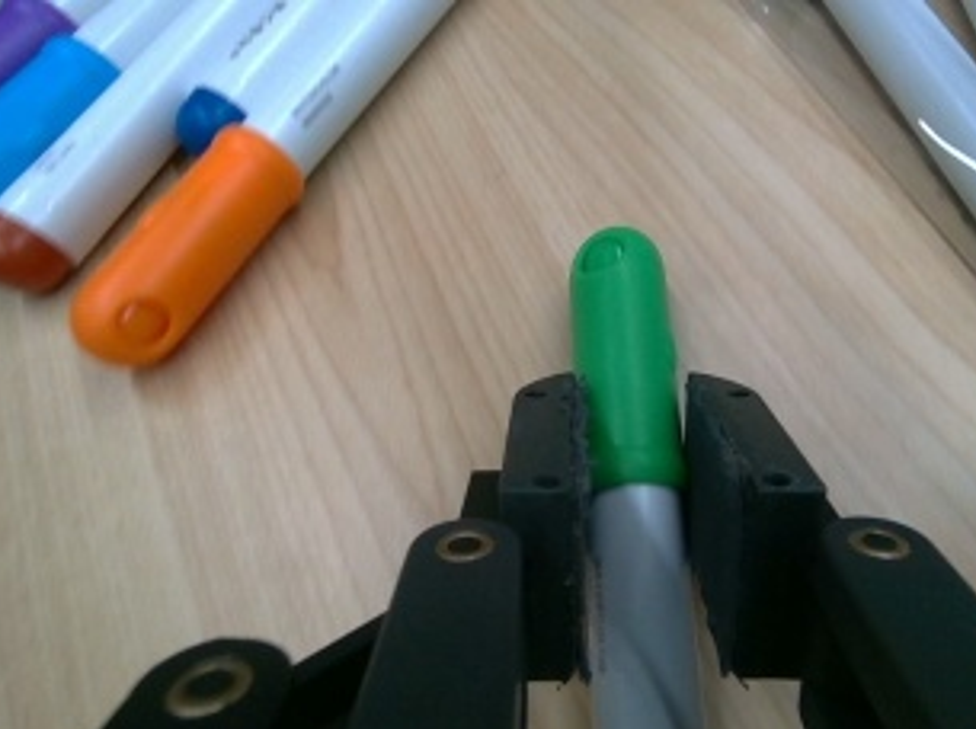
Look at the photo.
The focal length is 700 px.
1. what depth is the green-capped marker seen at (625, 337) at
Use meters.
0.097 m.
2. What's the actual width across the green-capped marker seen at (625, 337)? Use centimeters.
1.5 cm.
